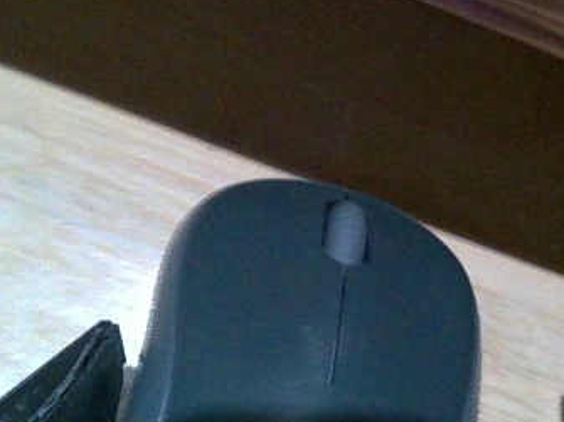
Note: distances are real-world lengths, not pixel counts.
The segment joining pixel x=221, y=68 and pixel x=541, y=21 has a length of 8.9 centimeters.
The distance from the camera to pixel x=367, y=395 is 9.3 centimeters.
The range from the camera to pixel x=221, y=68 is 16.1 centimeters.
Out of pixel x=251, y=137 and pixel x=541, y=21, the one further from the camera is pixel x=251, y=137.
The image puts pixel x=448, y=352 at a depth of 10.3 centimeters.
